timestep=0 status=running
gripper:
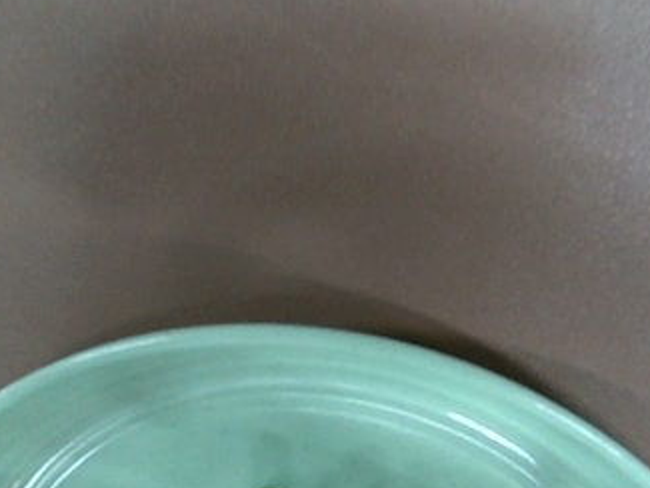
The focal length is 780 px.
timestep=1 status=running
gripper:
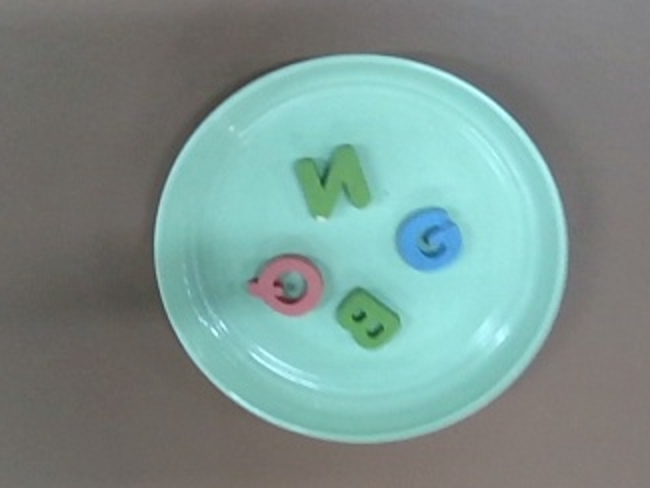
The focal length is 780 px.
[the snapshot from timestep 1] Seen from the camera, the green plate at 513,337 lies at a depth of 15 in.
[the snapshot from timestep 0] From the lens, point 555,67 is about 5 in away.
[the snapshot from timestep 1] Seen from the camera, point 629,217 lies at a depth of 15 in.
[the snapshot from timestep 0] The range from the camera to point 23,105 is 6 in.
